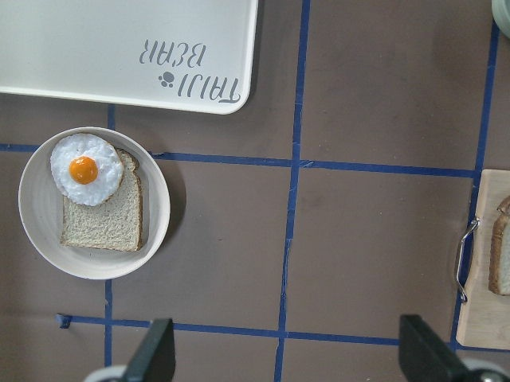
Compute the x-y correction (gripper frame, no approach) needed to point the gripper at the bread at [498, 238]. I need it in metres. Right 0.290 metres / down 0.035 metres.
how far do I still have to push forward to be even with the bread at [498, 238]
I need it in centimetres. 30.2 centimetres.
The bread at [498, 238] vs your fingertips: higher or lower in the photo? Higher.
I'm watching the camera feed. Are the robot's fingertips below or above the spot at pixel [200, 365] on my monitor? Above.
